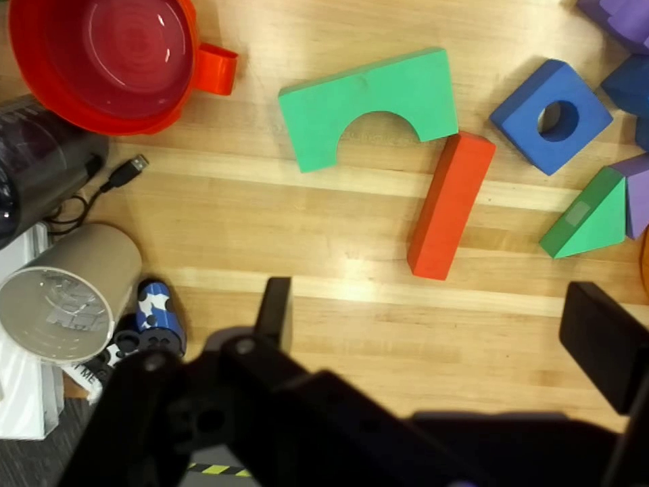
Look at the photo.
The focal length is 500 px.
Q: Let me know the depth of the green arch block at 372,101. Tell me briefly.
A: 435 millimeters from the camera.
Q: Find which of the spot at 142,444 and the spot at 489,148 lies farther from the camera. Tell me briefly.
A: The spot at 489,148 is further.
Q: Quick sanity check: the wooden table at 230,203 more than 200 millimeters out from the camera? Reply YES or NO.
A: YES
